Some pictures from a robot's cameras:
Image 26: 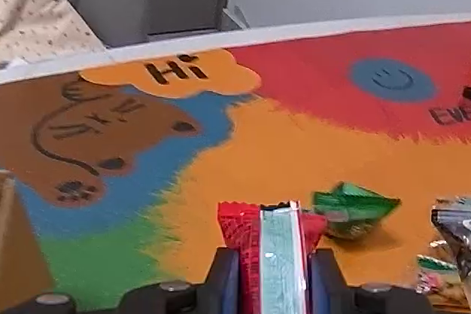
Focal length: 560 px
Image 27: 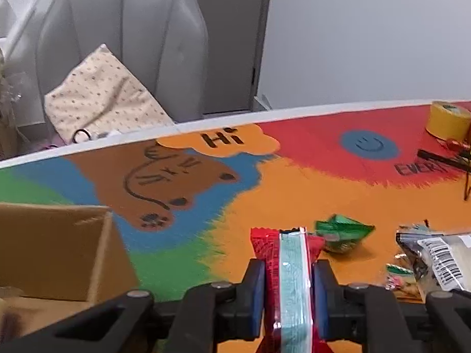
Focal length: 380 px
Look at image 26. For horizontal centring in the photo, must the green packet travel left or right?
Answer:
Left.
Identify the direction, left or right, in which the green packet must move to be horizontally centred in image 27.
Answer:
Left.
